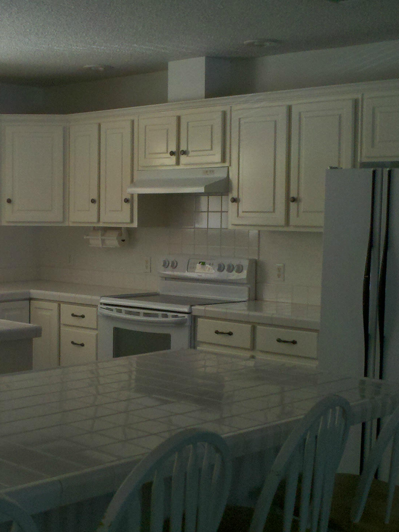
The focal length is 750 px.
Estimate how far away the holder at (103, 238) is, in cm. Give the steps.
Edges: (84, 237), (127, 238)
Real size ≈ 32.6 cm
Size in pixels = sqrt((127 - 84)^2 + (238 - 237)^2) = 43 px
Distance = focal length * real size / size in pixels = 750 * 32.6 / 43 = 568.6 cm
